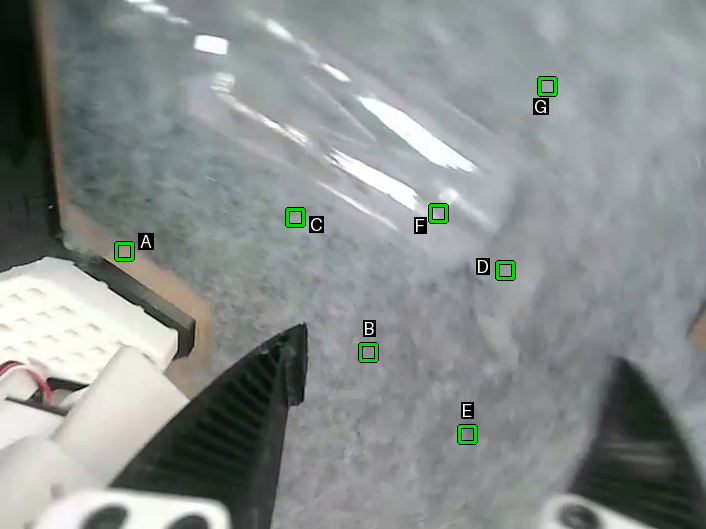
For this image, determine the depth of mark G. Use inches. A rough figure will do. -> 6 inches
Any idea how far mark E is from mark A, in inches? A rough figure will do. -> 6 inches
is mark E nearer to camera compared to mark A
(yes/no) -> no
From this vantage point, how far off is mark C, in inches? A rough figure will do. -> 7 inches
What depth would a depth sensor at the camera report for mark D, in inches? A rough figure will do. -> 7 inches
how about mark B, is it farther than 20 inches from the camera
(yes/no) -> no
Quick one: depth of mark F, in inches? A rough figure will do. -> 7 inches
